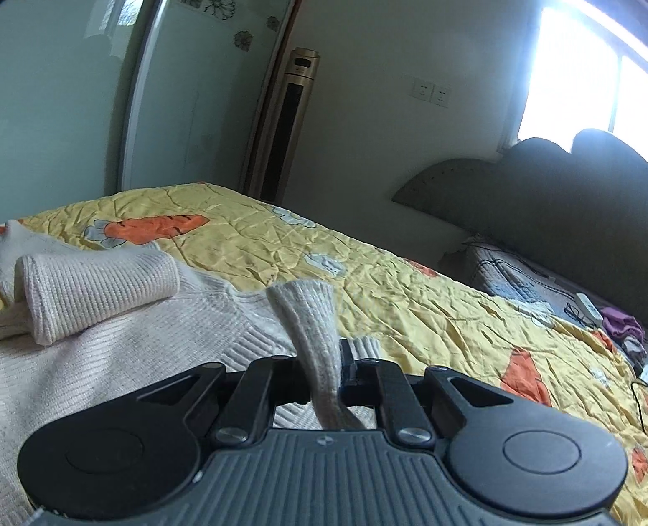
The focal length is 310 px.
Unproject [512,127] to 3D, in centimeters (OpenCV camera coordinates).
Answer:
(85.2, -61.7, 112.2)

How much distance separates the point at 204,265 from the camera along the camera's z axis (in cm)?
38.7

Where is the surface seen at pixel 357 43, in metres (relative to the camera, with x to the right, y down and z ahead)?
(0.158, -1.026, 1.184)

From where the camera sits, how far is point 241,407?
66 mm

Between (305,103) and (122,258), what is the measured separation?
1.161 m

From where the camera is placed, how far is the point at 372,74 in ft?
3.989

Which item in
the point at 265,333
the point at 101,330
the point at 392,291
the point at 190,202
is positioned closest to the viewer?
the point at 101,330

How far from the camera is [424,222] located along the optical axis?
134.6 centimetres

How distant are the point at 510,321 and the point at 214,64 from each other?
124.6 centimetres

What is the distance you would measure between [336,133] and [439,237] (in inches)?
26.05

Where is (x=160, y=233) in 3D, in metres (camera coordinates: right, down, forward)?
(-0.250, -0.046, 0.429)

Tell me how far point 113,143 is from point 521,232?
162.0cm

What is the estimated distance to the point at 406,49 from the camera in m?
1.140

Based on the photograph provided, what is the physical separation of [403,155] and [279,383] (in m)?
1.356

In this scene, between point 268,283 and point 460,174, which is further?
point 460,174

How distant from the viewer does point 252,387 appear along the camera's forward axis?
0.076 meters

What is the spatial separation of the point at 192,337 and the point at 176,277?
64 millimetres

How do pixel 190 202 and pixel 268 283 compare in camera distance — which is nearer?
pixel 268 283

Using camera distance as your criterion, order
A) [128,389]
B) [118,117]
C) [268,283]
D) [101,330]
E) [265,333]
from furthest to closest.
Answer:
[118,117]
[268,283]
[265,333]
[101,330]
[128,389]

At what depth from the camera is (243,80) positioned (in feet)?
3.838

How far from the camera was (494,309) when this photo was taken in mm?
530

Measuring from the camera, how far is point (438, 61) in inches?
44.22

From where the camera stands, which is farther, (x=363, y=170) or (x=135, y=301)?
(x=363, y=170)
